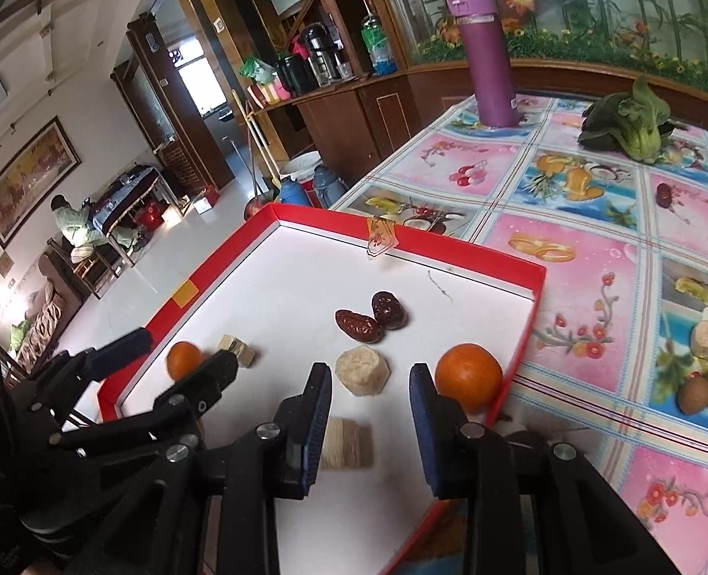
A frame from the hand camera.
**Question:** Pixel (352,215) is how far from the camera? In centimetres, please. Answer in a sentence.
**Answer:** Along the camera's viewing axis, pixel (352,215) is 24.1 centimetres out.

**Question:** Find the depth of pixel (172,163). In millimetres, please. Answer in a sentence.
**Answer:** From where the picture was taken, pixel (172,163) is about 3450 millimetres away.

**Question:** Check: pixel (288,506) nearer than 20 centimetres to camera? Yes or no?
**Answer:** Yes

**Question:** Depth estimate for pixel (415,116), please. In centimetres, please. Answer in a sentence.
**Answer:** Looking through the camera, pixel (415,116) is about 127.6 centimetres away.

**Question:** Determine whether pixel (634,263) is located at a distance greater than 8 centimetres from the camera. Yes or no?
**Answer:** Yes

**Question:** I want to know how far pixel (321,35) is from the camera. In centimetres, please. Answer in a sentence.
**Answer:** Relative to the camera, pixel (321,35) sits at a depth of 127.7 centimetres.

